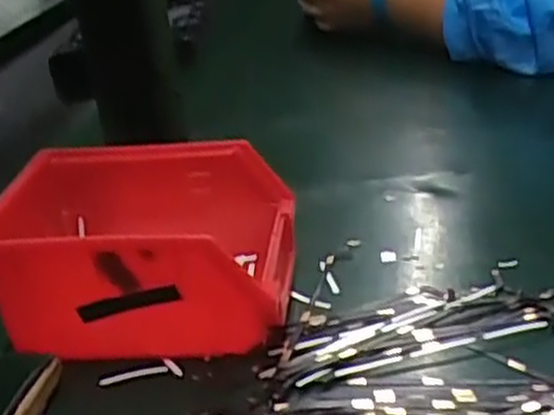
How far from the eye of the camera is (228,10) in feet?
3.622

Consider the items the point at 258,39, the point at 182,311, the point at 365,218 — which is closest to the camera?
the point at 182,311

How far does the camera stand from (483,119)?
64.2 cm

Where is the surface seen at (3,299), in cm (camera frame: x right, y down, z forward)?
(-12.8, 4.3, 37.2)

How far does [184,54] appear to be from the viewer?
0.905 metres

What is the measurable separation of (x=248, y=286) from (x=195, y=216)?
10.5 cm

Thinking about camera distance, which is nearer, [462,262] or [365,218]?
[462,262]

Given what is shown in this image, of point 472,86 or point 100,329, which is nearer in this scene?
point 100,329

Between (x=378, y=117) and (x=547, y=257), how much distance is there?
291 millimetres

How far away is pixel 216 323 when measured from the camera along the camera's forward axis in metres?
0.363

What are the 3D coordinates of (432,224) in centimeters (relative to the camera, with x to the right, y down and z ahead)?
(9.5, 1.0, 47.5)

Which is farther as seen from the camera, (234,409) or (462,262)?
(462,262)

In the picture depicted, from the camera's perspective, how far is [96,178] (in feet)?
1.456

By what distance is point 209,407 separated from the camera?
13.62 inches

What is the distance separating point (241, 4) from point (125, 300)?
774 mm

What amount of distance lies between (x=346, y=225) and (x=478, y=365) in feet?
0.480

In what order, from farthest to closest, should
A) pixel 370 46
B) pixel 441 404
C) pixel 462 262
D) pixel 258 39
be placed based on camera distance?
1. pixel 258 39
2. pixel 370 46
3. pixel 462 262
4. pixel 441 404

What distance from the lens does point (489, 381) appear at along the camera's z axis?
34.1 cm

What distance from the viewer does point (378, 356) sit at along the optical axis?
0.362 metres

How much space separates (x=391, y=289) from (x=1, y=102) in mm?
1528

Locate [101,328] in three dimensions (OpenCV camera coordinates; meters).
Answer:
(-0.083, 0.058, 0.376)

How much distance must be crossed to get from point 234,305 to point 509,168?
0.326m

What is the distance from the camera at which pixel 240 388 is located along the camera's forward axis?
35.5cm
